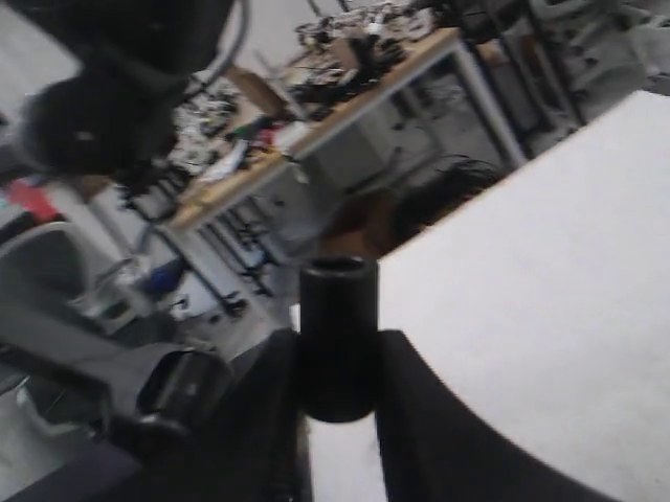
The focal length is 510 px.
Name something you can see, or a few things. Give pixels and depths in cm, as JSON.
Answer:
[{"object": "cluttered wood-topped workbench", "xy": [345, 105], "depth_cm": 162.3}]

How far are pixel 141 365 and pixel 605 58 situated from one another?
2.73m

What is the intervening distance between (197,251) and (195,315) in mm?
1185

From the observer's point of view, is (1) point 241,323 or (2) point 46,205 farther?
(2) point 46,205

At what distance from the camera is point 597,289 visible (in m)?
0.49

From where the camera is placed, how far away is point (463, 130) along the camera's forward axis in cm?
302.0

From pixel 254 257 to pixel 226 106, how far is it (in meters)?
0.83

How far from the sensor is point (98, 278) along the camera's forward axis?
2.37m

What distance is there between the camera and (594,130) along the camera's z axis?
0.75 m

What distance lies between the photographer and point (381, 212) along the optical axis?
91.09 inches

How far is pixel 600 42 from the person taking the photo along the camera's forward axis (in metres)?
2.51

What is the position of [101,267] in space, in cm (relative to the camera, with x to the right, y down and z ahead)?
(-109.5, 18.4, 240.2)

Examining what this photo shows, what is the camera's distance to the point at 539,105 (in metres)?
2.38

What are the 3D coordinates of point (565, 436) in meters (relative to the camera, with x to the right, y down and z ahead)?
(0.173, 0.157, 0.388)

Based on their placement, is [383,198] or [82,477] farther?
[383,198]

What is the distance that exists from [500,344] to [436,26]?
4.739 ft

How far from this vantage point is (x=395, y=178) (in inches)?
123.91

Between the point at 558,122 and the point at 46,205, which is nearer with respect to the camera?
the point at 558,122
